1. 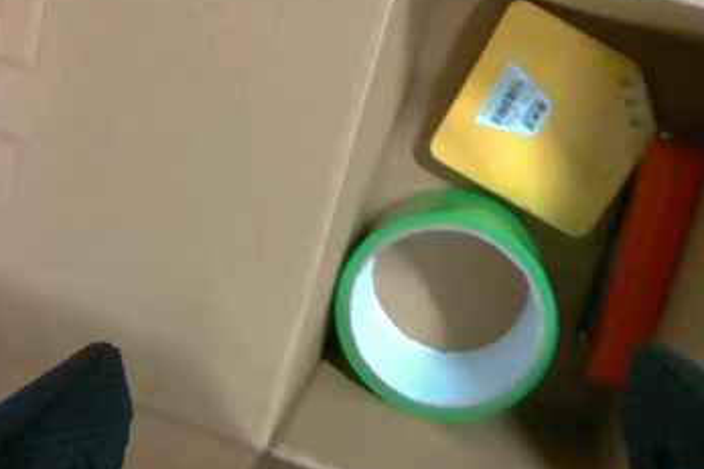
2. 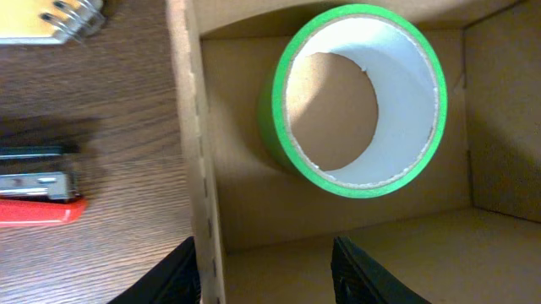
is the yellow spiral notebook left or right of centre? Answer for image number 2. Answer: Left.
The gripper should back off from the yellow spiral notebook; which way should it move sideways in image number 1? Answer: Left.
